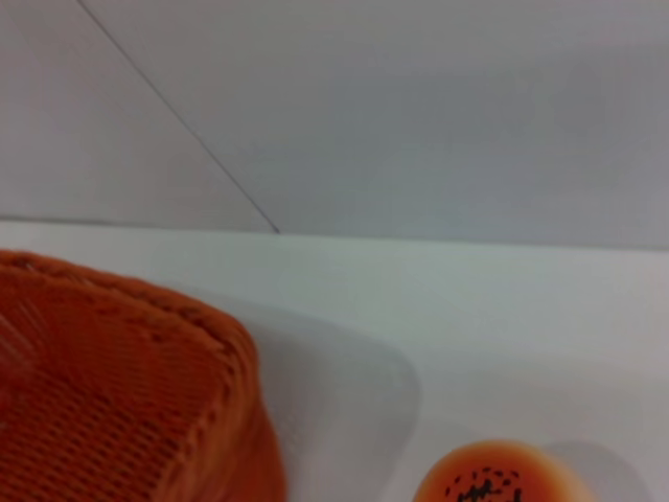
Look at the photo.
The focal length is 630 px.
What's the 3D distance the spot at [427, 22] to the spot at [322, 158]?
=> 9.9 centimetres
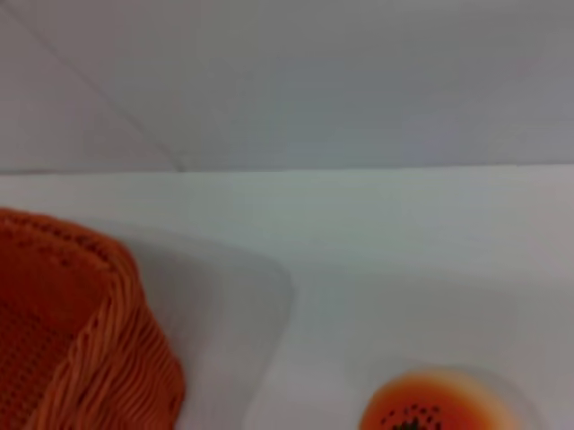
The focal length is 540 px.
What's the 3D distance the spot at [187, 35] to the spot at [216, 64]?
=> 2.0 centimetres
